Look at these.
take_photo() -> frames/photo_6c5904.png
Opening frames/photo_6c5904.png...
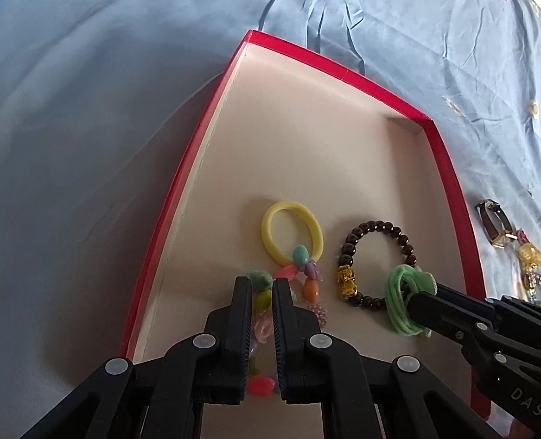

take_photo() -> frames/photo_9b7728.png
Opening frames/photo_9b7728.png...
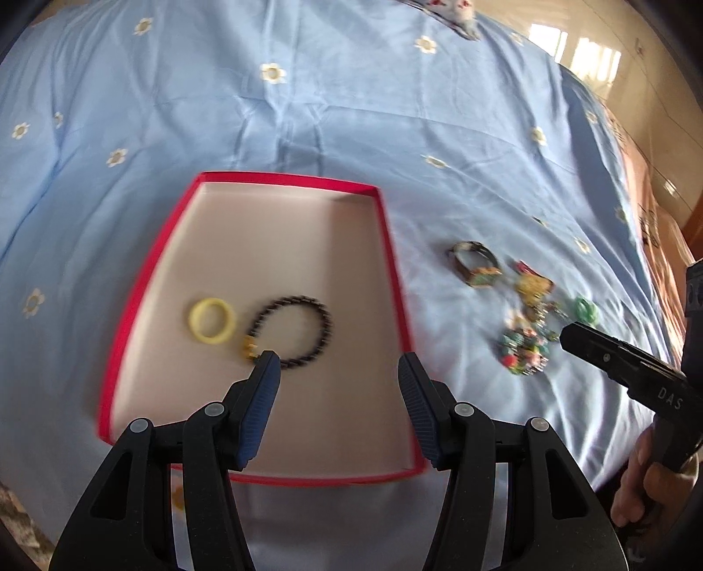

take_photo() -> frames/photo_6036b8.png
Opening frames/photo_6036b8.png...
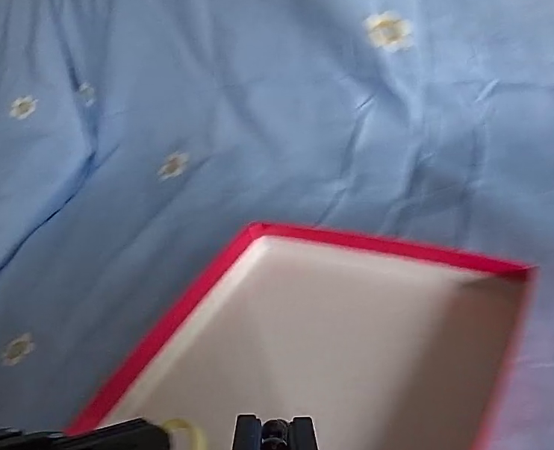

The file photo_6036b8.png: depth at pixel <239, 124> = 56 cm
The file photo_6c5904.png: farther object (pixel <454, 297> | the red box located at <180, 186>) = pixel <454, 297>
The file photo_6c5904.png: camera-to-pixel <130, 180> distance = 14 cm
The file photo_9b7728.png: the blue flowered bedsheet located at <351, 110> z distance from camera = 41 cm
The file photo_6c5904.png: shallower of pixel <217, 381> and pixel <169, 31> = pixel <217, 381>
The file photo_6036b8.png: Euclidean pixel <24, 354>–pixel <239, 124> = 36 cm
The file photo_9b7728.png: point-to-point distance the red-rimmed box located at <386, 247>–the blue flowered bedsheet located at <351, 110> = 33 cm
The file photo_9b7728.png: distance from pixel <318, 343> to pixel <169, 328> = 12 cm
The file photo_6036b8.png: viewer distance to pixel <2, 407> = 35 cm
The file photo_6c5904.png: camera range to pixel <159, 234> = 10 cm
